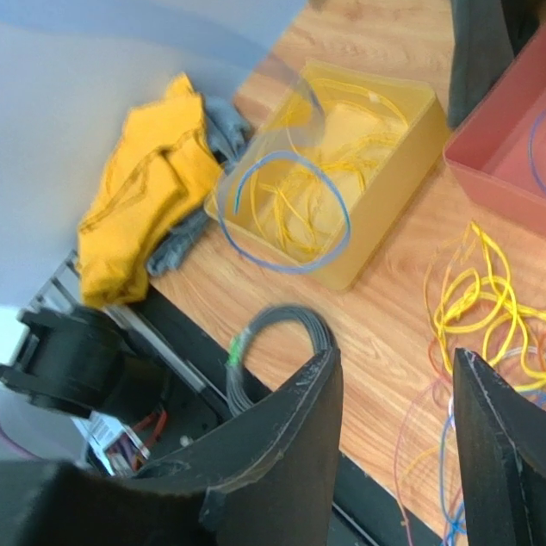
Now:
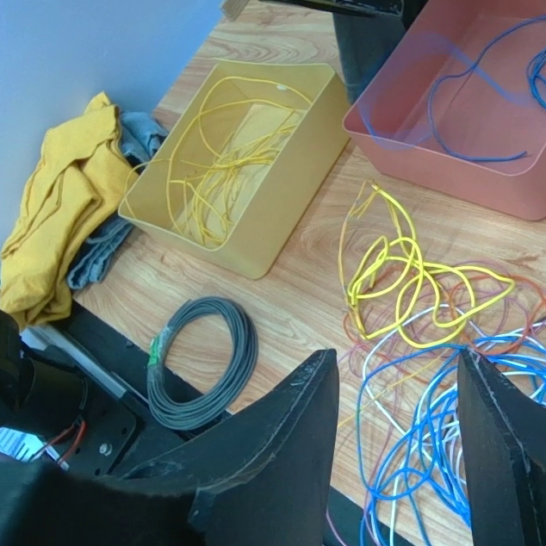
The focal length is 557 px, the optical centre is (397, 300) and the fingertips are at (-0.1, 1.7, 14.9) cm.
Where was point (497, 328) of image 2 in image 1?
out of view
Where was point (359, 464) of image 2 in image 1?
[440, 495]
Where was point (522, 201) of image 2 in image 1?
out of view
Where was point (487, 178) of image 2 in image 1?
out of view
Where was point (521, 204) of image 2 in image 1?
out of view
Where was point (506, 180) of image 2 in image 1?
out of view
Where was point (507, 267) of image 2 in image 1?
out of view
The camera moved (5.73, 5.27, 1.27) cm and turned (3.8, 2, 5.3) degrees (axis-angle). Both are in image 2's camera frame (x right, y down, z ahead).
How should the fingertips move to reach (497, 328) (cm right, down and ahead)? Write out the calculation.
Match in image 1: out of view, so can't triangulate
Estimated depth ≈ 38.4 cm
Right of the camera = (x − centre x) × depth ÷ focal length = (497 − 397) × 38.4 ÷ 557 = 6.9 cm
Down from the camera = (y − centre y) × depth ÷ focal length = (328 − 300) × 38.4 ÷ 557 = 1.9 cm
From the fingertips = (right, down, depth) − fingertips = (6.9, 1.9, 38.4) − (-0.1, 1.7, 14.9) = (7.0, 0.2, 23.5) cm
Between the fingers? no
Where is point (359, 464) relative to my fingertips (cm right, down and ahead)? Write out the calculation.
Match in image 1: (440, 495)
Lens distortion: small
Without the rotation = (440, 495) rotated by (-3.8, -2, -5.3) degrees = (441, 533)
Shift in x = 441 − 359 = 82 px
Pixels from centre = 441 − 397 = 44 px
Depth = (focal length × move right − pixels from centre × move ahead) ÷ shift = (557 × 5.73 − 44 × 1.27) ÷ 82 = (3191.61 − 55.88) ÷ 82 = 3135.73 ÷ 82 = 38.2 cm
Right of the camera = (x − centre x) × depth ÷ focal length = (359 − 397) × 38.2 ÷ 557 = -2.6 cm
Down from the camera = (y − centre y) × depth ÷ focal length = (464 − 300) × 38.2 ÷ 557 = 11.2 cm
From the fingertips = (right, down, depth) − fingertips = (-2.6, 11.2, 38.2) − (-0.1, 1.7, 14.9) = (-2.5, 9.5, 23.3) cm
Between the fingers? no
